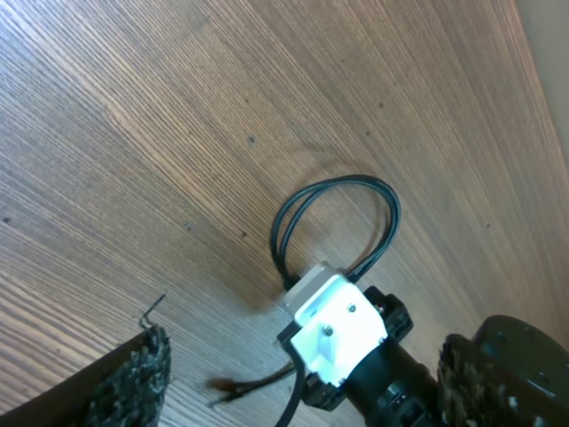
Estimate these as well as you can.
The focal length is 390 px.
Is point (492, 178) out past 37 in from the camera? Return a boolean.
False

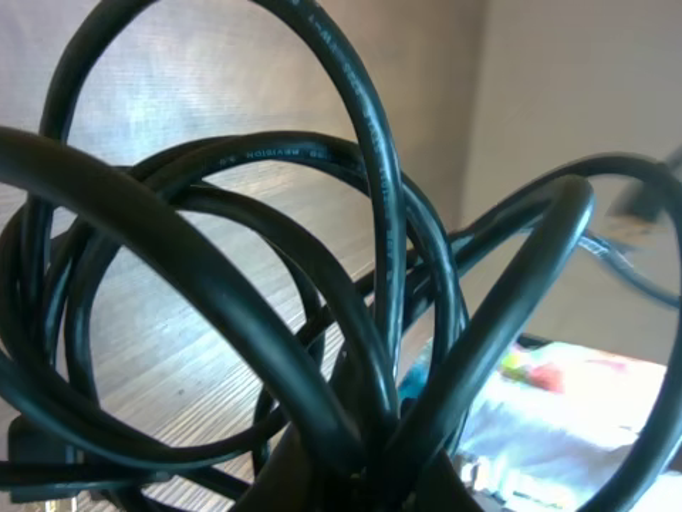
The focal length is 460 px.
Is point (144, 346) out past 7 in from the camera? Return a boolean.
True

